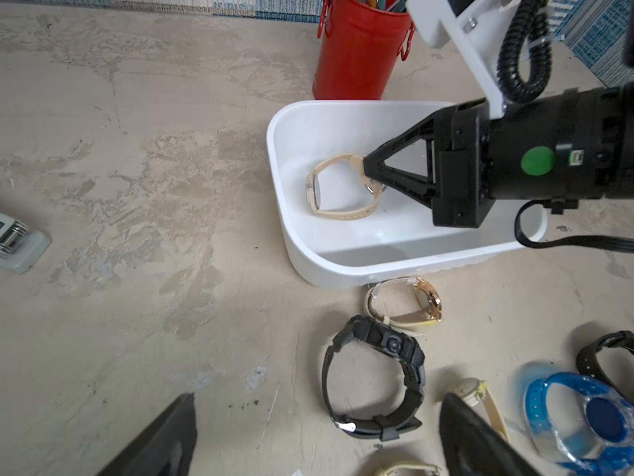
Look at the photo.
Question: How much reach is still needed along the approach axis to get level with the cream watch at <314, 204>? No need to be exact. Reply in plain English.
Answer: Moving straight along its axis, the tool tip reaches the level of the cream watch at <314, 204> after 20 cm.

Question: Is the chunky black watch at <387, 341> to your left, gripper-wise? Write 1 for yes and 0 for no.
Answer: 0

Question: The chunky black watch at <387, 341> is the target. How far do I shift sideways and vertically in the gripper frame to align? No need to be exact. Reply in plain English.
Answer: In the gripper frame, pointing the fingers straight at the chunky black watch at <387, 341> calls for a shift of 5 cm right and 5 cm down.

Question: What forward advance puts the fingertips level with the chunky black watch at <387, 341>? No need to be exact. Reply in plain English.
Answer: The approach-axis offset between the TCP and the chunky black watch at <387, 341> is 8 cm.

